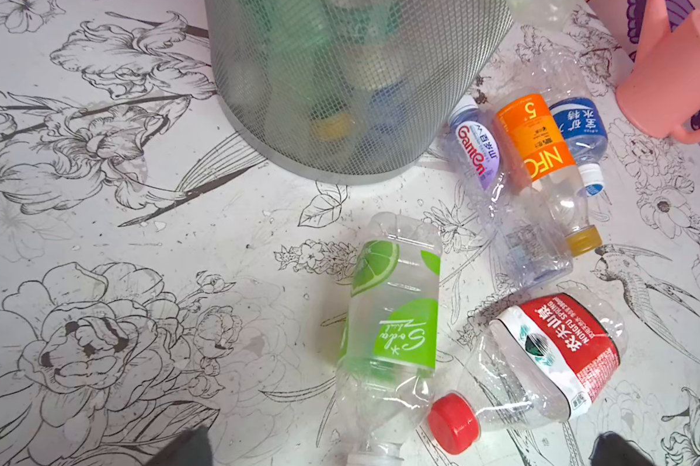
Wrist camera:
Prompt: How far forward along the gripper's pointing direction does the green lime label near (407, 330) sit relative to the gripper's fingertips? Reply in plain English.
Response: To be level with the green lime label near (407, 330), the gripper must still advance 12.7 centimetres.

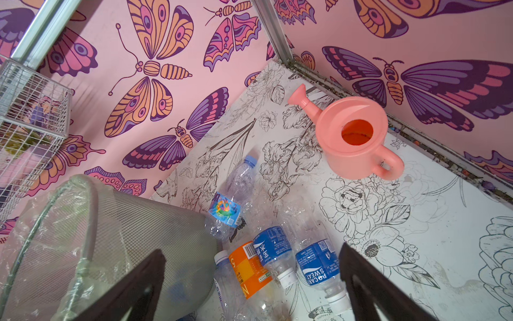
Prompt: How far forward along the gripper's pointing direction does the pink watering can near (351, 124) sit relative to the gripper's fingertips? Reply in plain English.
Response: To be level with the pink watering can near (351, 124), the gripper must still advance 20.4 centimetres.

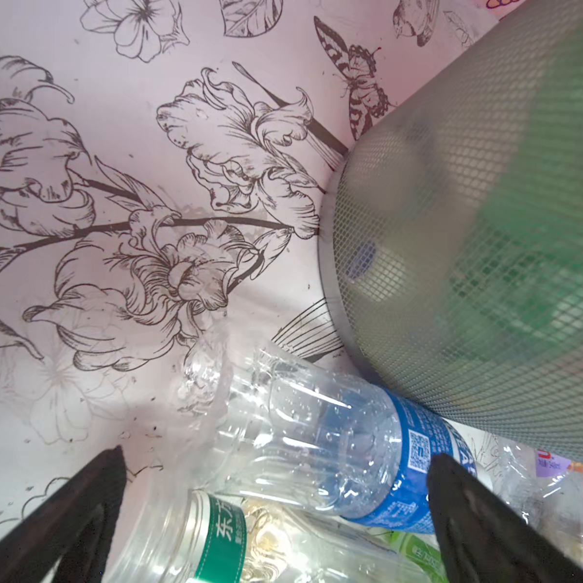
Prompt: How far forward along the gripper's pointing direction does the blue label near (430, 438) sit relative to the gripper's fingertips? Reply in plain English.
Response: To be level with the blue label near (430, 438), the gripper must still advance 5.3 centimetres.

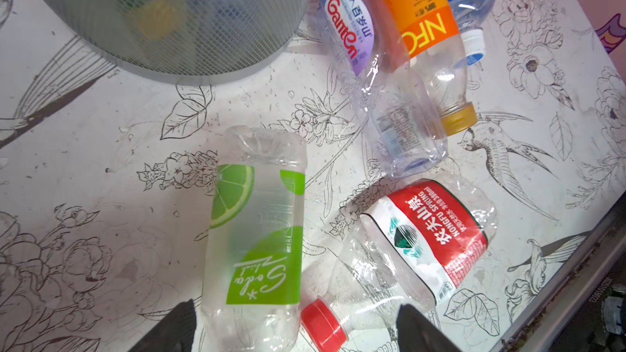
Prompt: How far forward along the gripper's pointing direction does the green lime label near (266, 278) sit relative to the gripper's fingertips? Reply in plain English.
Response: To be level with the green lime label near (266, 278), the gripper must still advance 3.5 centimetres.

